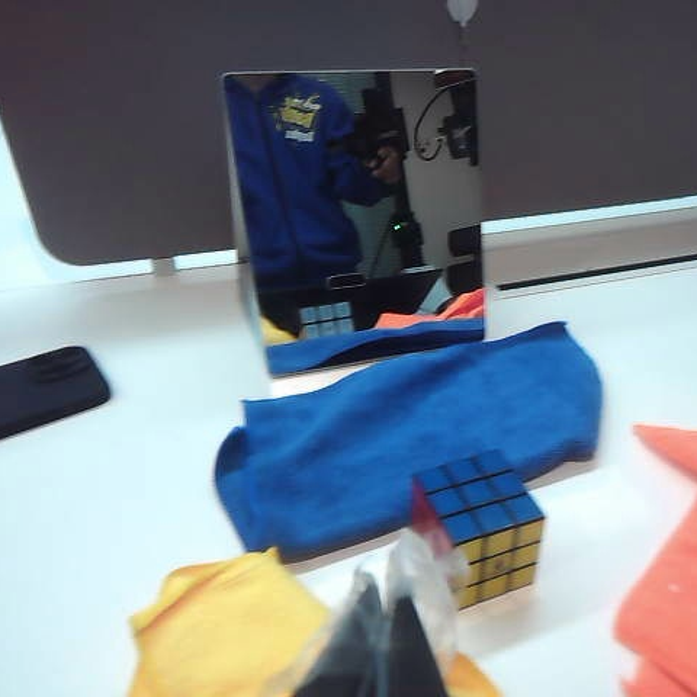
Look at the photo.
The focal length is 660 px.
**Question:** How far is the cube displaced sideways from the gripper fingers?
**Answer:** Probably 2.4 centimetres to the right.

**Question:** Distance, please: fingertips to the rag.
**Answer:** Close to 39.6 centimetres.

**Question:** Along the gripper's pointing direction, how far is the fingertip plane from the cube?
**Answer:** 19.6 centimetres forward.

